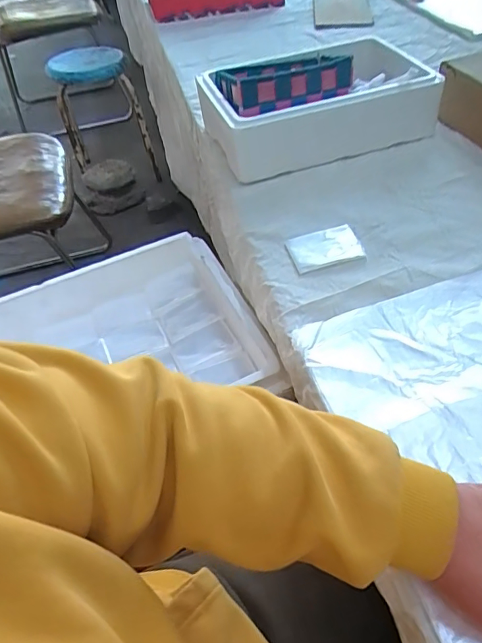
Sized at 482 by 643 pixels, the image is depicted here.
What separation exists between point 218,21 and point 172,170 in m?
0.508

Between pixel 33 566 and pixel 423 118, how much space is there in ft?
2.409

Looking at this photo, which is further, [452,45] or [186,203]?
[186,203]

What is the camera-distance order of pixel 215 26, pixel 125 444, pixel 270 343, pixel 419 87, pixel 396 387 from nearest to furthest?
pixel 125 444
pixel 396 387
pixel 270 343
pixel 419 87
pixel 215 26

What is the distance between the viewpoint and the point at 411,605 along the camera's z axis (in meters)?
0.308

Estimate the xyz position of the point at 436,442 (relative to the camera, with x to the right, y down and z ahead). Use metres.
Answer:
(0.170, 0.105, 0.383)

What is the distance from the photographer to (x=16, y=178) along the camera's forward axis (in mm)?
1132

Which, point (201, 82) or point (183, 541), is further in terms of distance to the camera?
point (201, 82)

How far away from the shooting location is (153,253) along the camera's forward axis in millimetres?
726

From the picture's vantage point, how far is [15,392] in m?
0.230

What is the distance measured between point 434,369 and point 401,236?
0.206 meters

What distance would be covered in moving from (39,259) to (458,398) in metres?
1.410

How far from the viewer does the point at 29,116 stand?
2356mm

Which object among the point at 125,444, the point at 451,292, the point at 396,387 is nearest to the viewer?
the point at 125,444

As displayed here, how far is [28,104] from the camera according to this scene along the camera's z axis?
2.284m

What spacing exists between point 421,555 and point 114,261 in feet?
1.919

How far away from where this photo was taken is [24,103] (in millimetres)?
2299

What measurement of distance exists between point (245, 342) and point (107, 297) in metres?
0.270

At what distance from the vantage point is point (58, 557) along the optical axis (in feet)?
0.645

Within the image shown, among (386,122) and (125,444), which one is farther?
(386,122)

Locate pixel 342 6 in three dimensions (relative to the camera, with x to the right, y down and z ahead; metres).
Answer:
(0.249, -0.753, 1.173)

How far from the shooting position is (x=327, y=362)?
452 millimetres

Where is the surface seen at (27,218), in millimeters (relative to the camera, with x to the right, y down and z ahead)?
(-448, -213, 1046)
